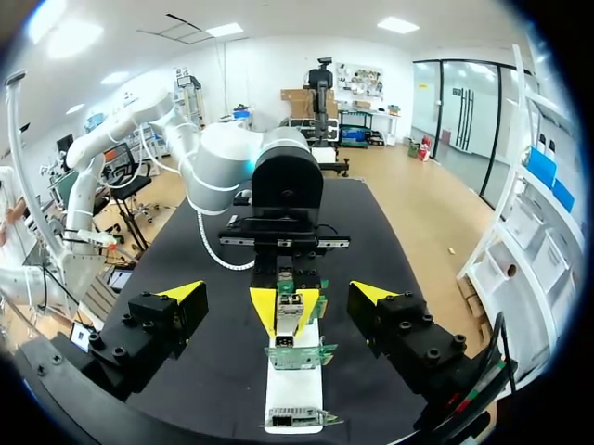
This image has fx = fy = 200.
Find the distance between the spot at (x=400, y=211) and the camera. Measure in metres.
1.75
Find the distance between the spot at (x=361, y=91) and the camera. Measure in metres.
3.21
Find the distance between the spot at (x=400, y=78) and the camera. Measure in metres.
2.90
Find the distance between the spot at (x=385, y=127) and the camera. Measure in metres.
3.60
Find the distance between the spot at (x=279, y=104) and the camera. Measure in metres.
3.38
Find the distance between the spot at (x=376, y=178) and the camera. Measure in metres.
2.36
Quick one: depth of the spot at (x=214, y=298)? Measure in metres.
0.34
